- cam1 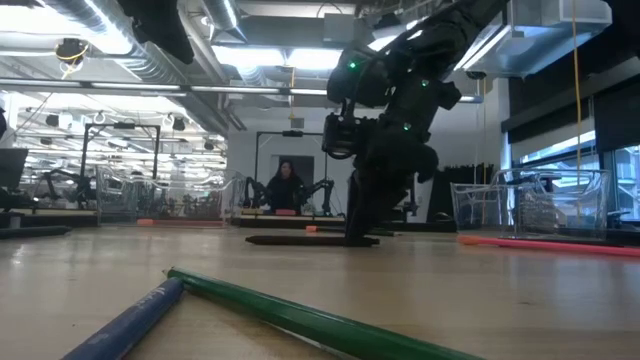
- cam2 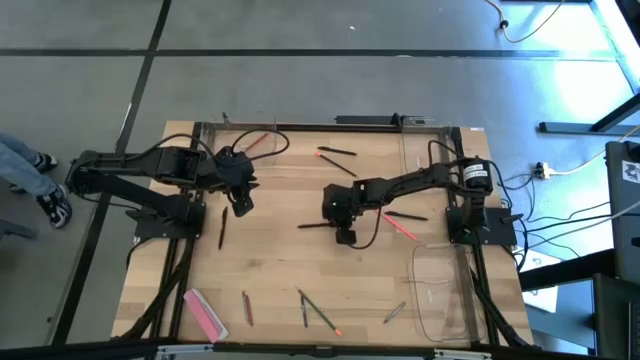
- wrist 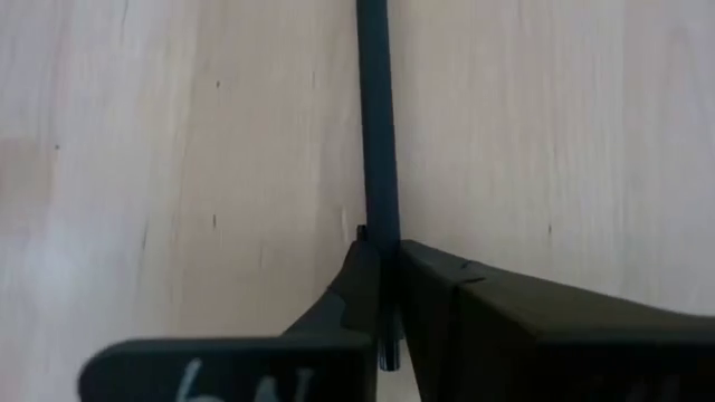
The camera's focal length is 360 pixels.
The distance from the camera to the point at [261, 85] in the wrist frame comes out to 10.2 centimeters.
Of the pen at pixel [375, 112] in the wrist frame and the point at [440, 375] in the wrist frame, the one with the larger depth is the pen at pixel [375, 112] in the wrist frame.
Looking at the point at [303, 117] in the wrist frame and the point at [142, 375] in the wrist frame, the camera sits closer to the point at [142, 375] in the wrist frame.
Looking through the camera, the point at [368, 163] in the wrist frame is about 9.8 centimeters away.
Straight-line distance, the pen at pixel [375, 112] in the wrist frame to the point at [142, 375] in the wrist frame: 8.0 centimeters.
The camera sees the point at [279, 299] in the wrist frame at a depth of 10.0 centimeters.
